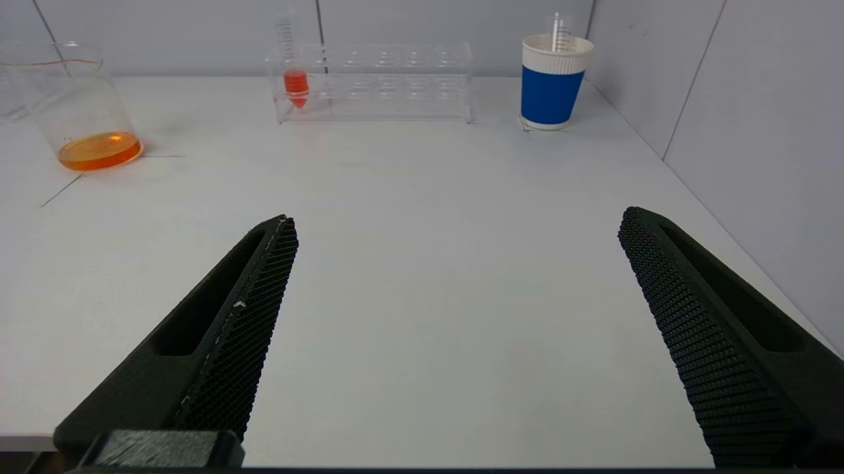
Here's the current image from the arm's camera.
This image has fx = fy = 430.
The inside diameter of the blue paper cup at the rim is 68mm.
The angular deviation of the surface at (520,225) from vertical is 90 degrees.
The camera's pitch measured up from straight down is 52 degrees.
